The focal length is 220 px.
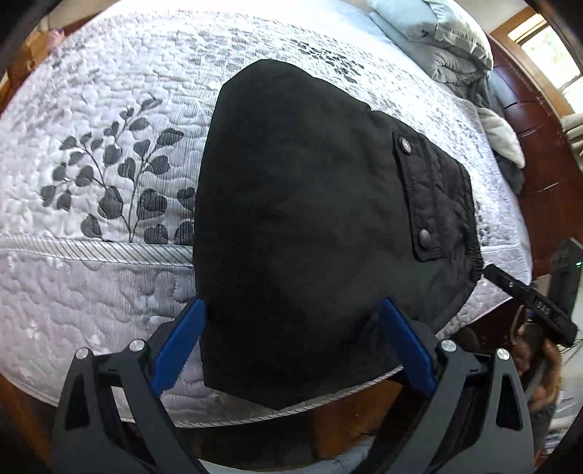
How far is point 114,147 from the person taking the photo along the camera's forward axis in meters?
0.148

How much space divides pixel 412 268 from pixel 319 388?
11.0cm

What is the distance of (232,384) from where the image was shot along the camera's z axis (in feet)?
0.383

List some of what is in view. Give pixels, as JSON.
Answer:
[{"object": "white-and-grey leaf-patterned quilted bedspread", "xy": [91, 109]}]

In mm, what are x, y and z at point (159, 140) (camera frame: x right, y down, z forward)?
(-126, -94, 169)

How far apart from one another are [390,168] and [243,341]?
0.163 m

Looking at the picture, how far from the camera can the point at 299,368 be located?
0.117 m

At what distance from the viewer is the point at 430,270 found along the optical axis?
163mm

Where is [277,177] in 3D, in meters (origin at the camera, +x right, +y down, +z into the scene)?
(-0.009, -0.036, 0.125)

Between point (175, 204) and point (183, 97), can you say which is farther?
point (183, 97)

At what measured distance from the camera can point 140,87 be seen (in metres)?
0.175

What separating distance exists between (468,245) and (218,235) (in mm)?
272

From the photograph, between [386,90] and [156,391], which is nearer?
[156,391]

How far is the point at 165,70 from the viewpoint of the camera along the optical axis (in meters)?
0.195

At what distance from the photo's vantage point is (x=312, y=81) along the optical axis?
0.469ft

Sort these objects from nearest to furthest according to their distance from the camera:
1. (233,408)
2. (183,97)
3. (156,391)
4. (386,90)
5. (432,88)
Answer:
(156,391), (233,408), (183,97), (386,90), (432,88)

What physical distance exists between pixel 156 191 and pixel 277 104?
11.9cm

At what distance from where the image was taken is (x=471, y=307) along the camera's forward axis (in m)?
0.298
